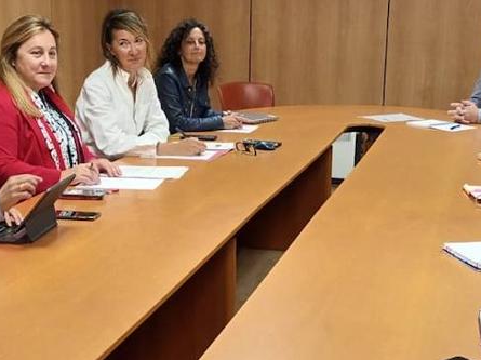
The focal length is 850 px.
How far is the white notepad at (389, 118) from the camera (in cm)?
539.3
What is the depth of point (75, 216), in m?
2.90
